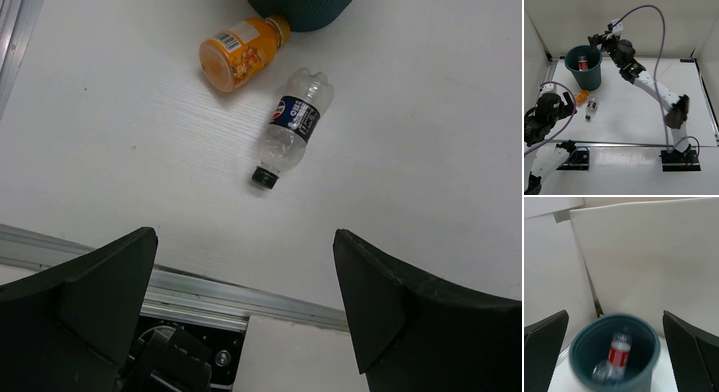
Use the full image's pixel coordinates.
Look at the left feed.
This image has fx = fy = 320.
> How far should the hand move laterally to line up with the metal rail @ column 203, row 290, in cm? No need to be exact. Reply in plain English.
Measured left/right from the fingertips, the metal rail @ column 203, row 290 sits 6 centimetres to the left.
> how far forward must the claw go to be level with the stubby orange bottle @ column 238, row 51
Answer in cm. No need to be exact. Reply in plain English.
To be level with the stubby orange bottle @ column 238, row 51, the gripper must still advance 27 centimetres.
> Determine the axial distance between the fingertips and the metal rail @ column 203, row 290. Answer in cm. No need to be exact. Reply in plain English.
In the pointing direction, the distance still to close between the jaws and the metal rail @ column 203, row 290 is 9 centimetres.
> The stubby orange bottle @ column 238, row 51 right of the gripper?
no
